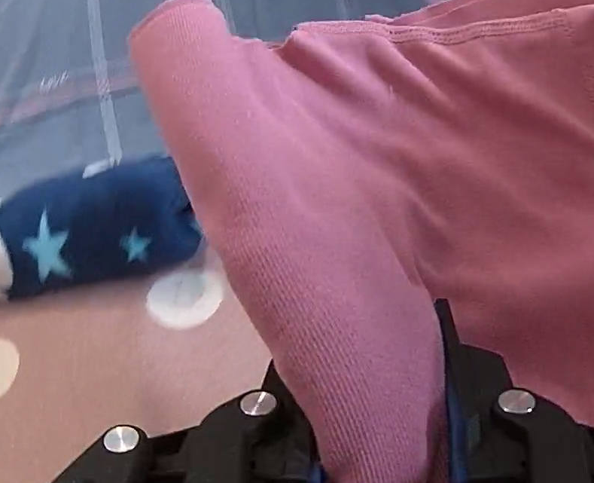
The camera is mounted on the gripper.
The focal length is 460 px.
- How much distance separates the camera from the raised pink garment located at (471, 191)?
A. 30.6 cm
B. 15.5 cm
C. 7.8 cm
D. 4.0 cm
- B
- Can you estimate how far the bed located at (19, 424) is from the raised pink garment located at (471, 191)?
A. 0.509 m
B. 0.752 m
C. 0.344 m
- C
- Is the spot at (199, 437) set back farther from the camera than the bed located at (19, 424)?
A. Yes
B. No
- B
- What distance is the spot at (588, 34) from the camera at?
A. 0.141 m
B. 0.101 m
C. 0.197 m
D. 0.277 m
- A
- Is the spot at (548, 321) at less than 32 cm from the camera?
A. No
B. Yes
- B
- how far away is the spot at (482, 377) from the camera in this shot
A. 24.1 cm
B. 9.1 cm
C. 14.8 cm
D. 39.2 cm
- B
